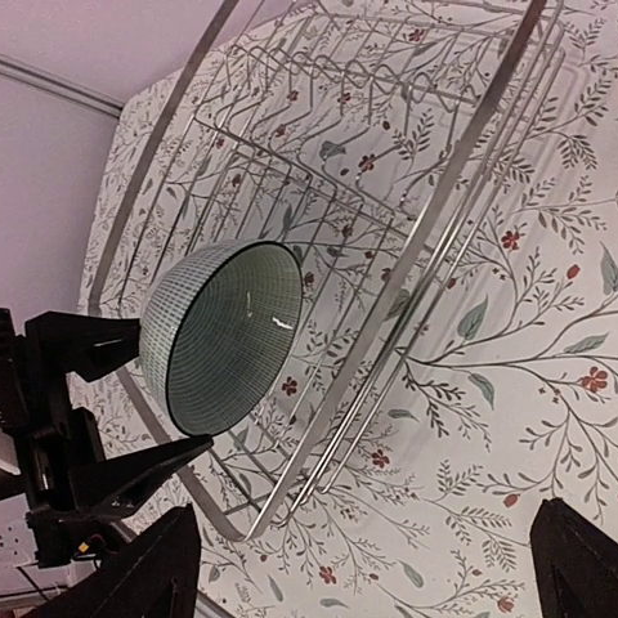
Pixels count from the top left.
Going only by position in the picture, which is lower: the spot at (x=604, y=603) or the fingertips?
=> The spot at (x=604, y=603).
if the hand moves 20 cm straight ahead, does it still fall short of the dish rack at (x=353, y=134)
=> Yes.
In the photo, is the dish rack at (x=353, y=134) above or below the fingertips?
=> Above.
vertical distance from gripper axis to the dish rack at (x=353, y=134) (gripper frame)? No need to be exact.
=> 7 cm up.
